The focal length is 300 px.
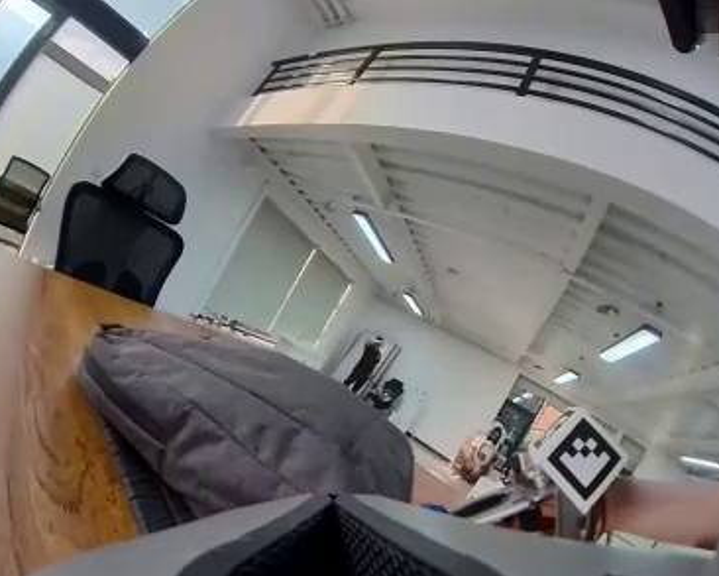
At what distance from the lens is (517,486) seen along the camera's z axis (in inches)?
8.84

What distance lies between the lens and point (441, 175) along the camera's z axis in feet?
8.734

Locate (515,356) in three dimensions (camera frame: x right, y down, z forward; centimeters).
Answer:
(234.1, 95.1, 411.3)

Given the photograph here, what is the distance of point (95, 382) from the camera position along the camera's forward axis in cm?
21.6

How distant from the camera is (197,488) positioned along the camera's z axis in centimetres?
16.4

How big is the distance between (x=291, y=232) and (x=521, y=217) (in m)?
3.410

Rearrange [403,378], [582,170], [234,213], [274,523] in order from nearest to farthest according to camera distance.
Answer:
[274,523]
[582,170]
[234,213]
[403,378]

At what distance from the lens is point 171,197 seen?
1092 millimetres

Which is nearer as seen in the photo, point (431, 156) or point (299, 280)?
point (431, 156)

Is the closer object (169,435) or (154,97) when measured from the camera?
(169,435)

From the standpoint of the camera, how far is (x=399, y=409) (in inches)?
173.05

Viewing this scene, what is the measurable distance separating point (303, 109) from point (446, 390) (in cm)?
409.5

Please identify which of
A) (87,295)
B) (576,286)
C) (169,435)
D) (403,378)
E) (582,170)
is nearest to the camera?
(169,435)

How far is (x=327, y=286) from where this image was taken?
5.074 m

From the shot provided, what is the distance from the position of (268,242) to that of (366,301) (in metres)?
1.977

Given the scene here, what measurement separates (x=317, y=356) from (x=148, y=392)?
490.8 cm

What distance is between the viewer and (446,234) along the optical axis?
136.93 inches

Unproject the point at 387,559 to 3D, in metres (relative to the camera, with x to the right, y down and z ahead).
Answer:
(0.010, 0.073, 0.061)

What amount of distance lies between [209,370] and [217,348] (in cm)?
6.5

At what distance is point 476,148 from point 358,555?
84.07 inches

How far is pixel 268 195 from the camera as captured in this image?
4.189 m

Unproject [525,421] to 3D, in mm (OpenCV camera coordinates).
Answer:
(2579, 1927, 3945)

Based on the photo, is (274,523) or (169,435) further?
(169,435)
